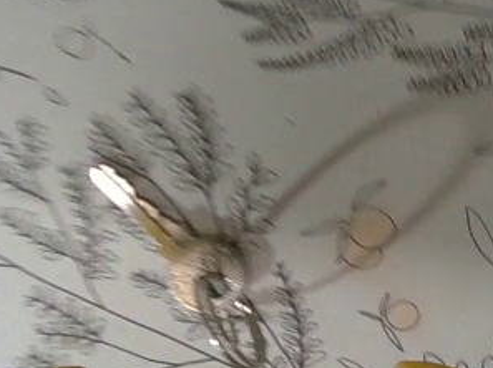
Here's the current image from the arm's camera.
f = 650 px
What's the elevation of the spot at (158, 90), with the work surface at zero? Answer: roughly 0.0 inches
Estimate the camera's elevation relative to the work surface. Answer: roughly 4.9 inches
